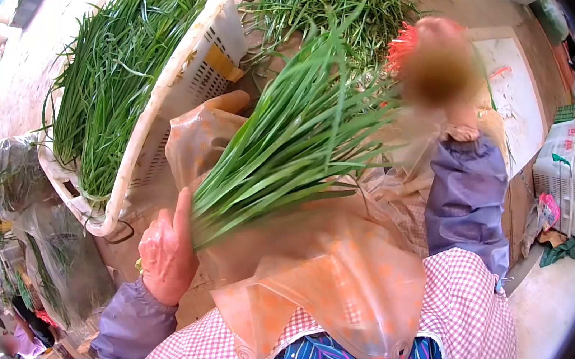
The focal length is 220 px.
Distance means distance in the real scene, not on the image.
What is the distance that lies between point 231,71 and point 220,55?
0.12m

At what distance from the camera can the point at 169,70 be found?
1.029ft

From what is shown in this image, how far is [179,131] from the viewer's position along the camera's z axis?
278 mm

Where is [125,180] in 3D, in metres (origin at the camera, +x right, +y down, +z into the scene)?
(-0.313, 0.003, 0.343)

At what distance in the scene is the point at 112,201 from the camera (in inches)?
13.52

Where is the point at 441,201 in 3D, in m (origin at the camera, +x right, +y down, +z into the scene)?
(0.216, 0.031, 0.251)

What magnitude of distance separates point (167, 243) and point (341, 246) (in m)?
0.21

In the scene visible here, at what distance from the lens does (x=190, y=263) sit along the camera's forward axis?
0.25 m

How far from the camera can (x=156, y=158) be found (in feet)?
1.49

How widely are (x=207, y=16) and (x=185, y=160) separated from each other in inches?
10.74

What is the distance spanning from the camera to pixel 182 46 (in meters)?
0.30

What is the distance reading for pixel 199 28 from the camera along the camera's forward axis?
0.30m

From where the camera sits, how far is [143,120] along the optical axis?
0.32 meters

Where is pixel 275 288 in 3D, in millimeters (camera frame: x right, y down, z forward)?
(-9, 91, 167)

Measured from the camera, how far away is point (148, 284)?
220 mm
